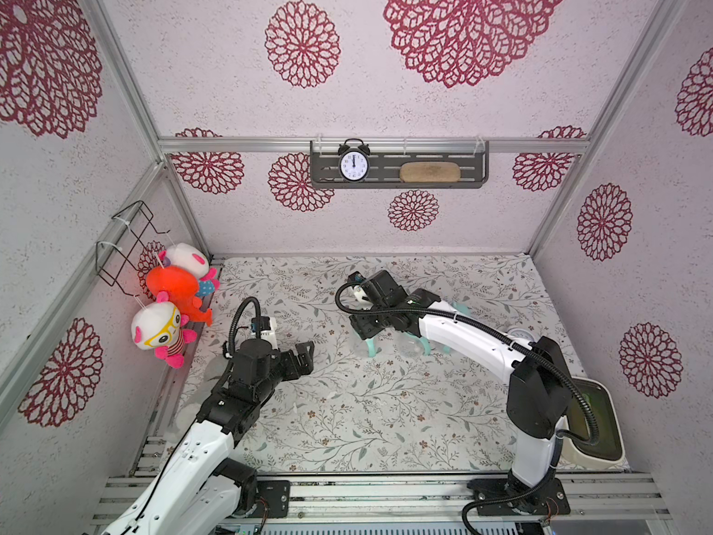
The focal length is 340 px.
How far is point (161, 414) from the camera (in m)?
0.90
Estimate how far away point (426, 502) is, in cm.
75.6
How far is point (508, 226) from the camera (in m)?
1.20
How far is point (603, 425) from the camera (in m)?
0.80
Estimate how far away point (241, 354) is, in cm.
59.0
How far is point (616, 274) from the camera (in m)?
0.90
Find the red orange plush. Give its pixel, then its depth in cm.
(181, 290), 91.3 cm
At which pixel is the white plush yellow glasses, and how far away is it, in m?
(159, 324), 0.818 m
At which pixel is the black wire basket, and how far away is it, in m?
(114, 253), 0.763 m
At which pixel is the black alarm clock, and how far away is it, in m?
(353, 154), 0.909 m
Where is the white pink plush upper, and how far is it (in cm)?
(189, 256), 95.2 cm
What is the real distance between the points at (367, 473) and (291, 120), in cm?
90.6
